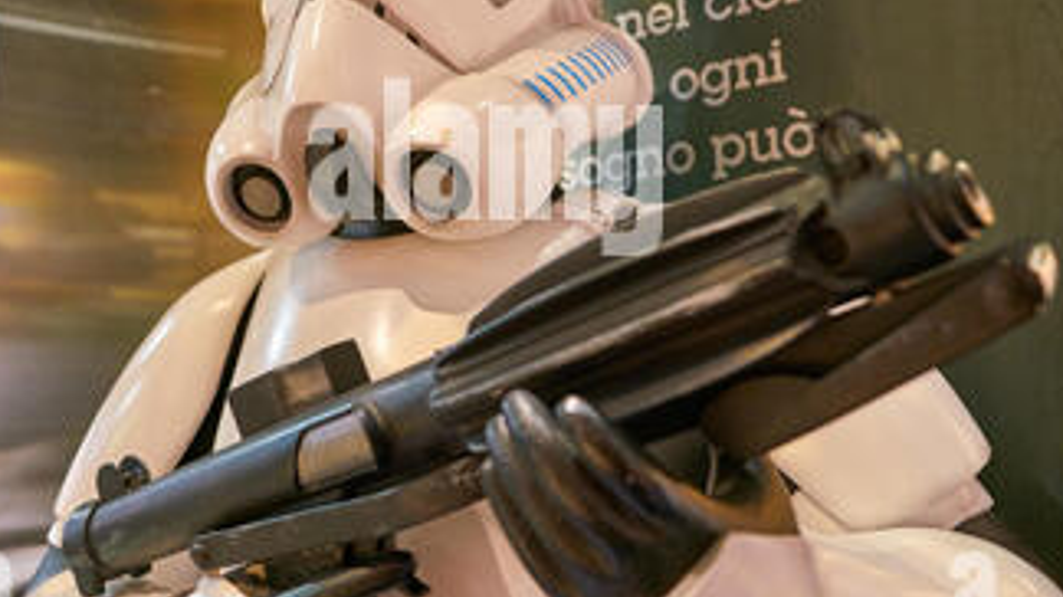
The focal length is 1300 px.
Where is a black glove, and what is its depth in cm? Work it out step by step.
Position in the image: (595, 510)
Endpoints: (490, 424), (680, 578)
Apparent size = sqrt((680 - 490)^2 + (578 - 424)^2) = 245 px
Real size ≈ 12.6 cm
Depth = focal length * real size / apparent size = 1300 * 12.6 / 245 = 66.9 cm
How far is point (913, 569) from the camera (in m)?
0.793
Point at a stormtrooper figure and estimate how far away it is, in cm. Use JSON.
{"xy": [447, 231], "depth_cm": 91.2}
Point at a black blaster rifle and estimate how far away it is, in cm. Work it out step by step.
Position in the image: (615, 339)
Endpoints: (63, 546), (1048, 250)
Apparent size = sqrt((1048 - 63)^2 + (546 - 250)^2) = 1029 px
Real size ≈ 53.8 cm
Depth = focal length * real size / apparent size = 1300 * 53.8 / 1029 = 68.0 cm
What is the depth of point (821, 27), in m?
1.207
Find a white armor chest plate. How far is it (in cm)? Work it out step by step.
Position in the image: (385, 296)
Endpoints: (244, 339), (592, 234)
Apparent size = sqrt((592 - 244)^2 + (339 - 234)^2) = 363 px
Real size ≈ 26.6 cm
Depth = focal length * real size / apparent size = 1300 * 26.6 / 363 = 95.3 cm
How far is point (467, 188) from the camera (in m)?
0.885
